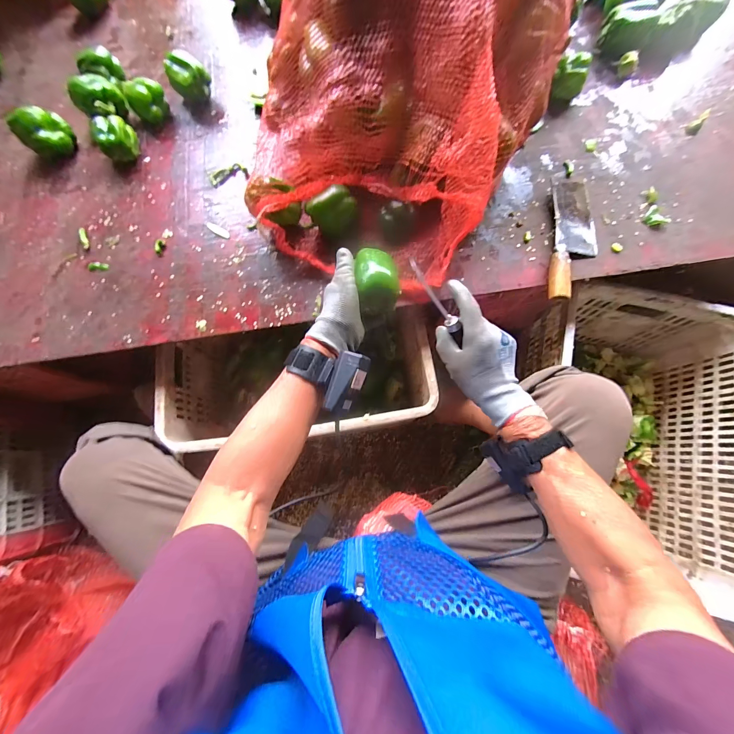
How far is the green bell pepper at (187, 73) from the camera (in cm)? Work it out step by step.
Opposite edges: (168, 51), (208, 102)
Physical size ≈ 13.0 cm
Size in the image = √((208 - 168)² + (102 - 51)²) = 65 px
Focal length ≈ 320 px
Distance = focal length · physical size / size in the image = 320 · 13.0 / 65 = 64.0 cm
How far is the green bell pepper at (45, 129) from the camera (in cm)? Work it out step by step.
Opposite edges: (12, 110), (73, 155)
Physical size ≈ 14.9 cm
Size in the image = √((73 - 12)² + (155 - 110)²) = 76 px
Distance = focal length · physical size / size in the image = 320 · 14.9 / 76 = 62.7 cm
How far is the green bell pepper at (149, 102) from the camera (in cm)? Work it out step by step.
Opposite edges: (138, 77), (156, 126)
Physical size ≈ 10.7 cm
Size in the image = √((156 - 138)² + (126 - 77)²) = 52 px
Distance = focal length · physical size / size in the image = 320 · 10.7 / 52 = 65.8 cm
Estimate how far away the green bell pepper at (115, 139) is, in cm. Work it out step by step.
Opposite edges: (92, 117), (136, 161)
Physical size ≈ 12.2 cm
Size in the image = √((136 - 92)² + (161 - 117)²) = 62 px
Distance = focal length · physical size / size in the image = 320 · 12.2 / 62 = 63.0 cm
